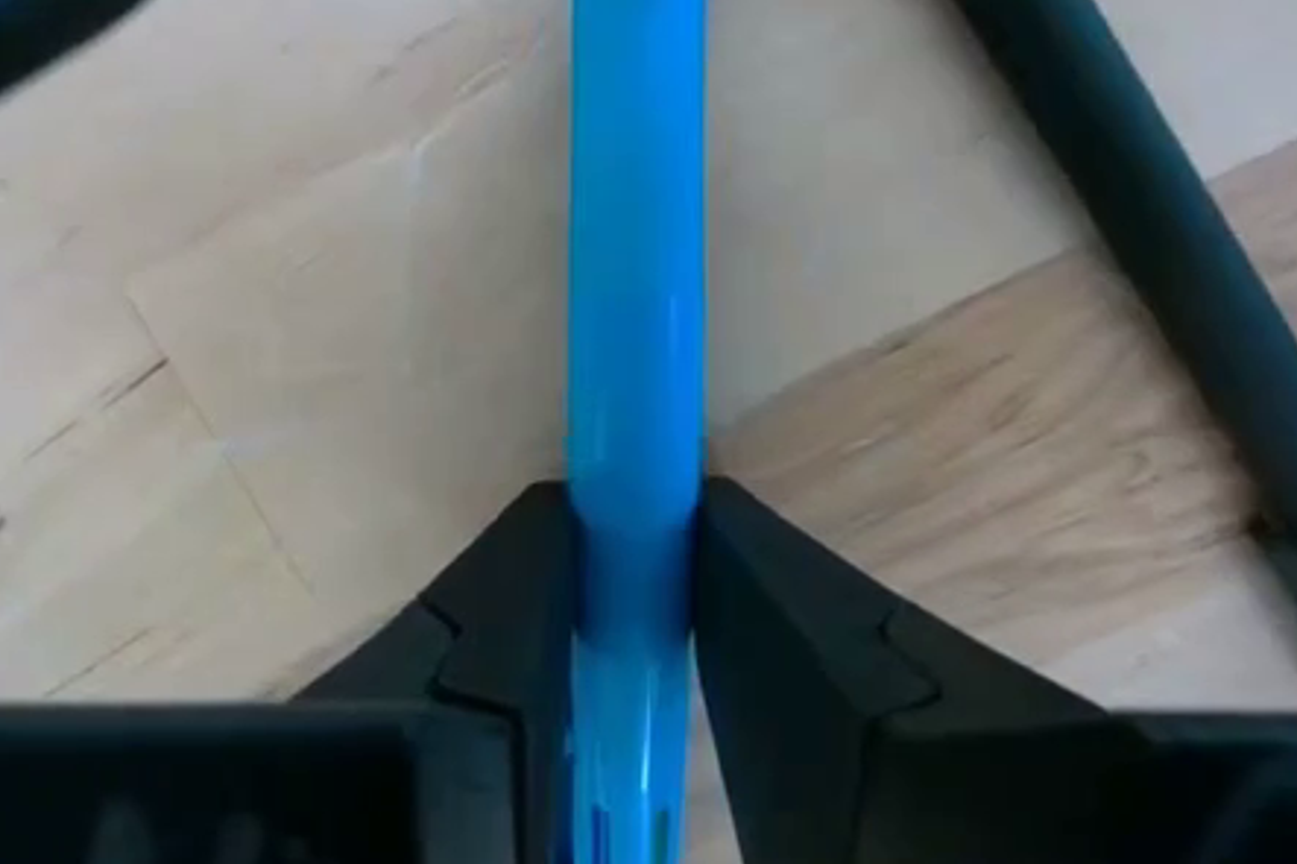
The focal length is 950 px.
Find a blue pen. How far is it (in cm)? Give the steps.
Position in the image: (639, 212)
Edge pixels: (566, 353), (704, 355)
Size in the image = √((704 − 566)² + (355 − 353)²) = 138 px
Physical size ≈ 1.3 cm
Depth = focal length × physical size / size in the image = 950 × 1.3 / 138 = 8.9 cm
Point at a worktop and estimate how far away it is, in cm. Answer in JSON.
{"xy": [51, 267], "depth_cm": 10.6}
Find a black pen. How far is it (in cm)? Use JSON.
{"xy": [1160, 241], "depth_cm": 9.7}
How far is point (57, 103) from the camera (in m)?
0.102
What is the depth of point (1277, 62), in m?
0.095
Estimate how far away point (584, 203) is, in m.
0.092
